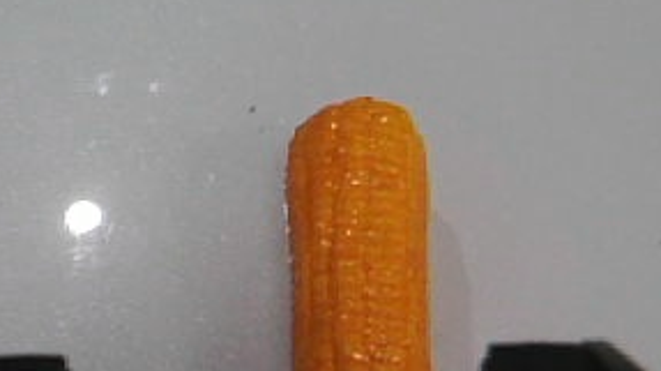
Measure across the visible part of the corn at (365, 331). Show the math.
Real span ~ 3.7 cm
Opposite edges: (293, 333), (427, 330)
Span in the image = sqrt((427 - 293)**2 + (333 - 330)**2) = 134 px
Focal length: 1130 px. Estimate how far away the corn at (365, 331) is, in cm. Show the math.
Distance from the camera = focal length * real span / span in the image = 1130 * 3.7 / 134 = 31.2 cm
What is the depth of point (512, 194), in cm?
37.3
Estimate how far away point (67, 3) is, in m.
0.438
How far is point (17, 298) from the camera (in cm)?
36.8
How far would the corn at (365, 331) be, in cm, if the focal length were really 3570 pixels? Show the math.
Distance from the camera = focal length * real span / span in the image = 3570 * 3.7 / 134 = 98.6 cm
